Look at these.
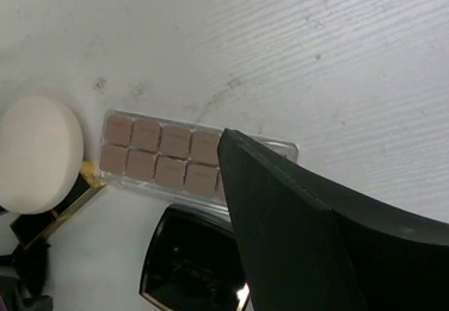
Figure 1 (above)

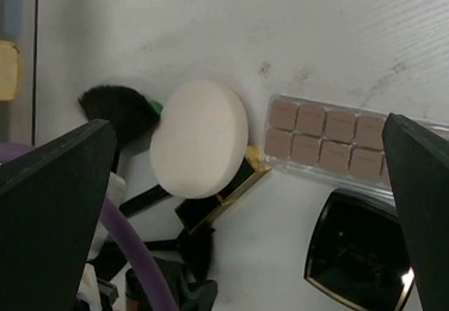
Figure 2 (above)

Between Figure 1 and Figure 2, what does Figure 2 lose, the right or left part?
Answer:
right
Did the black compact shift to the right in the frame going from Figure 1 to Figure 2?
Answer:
yes
